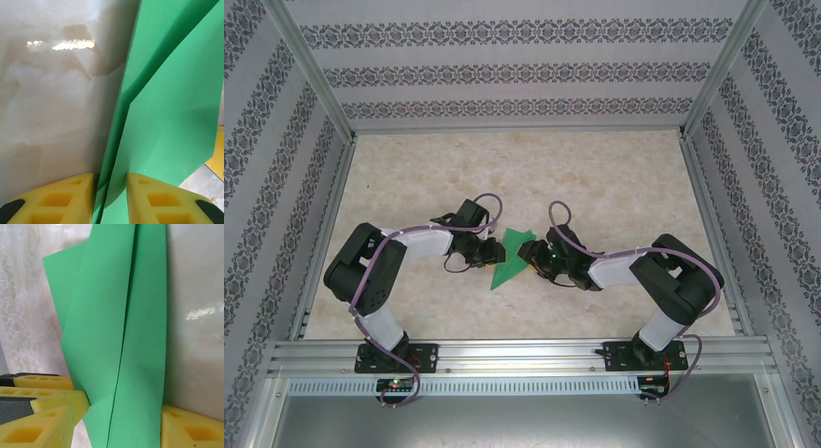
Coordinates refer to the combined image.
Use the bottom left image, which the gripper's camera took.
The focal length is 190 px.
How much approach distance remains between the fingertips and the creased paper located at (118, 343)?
about 2 centimeters
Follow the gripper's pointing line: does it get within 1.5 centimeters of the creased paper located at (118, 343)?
no
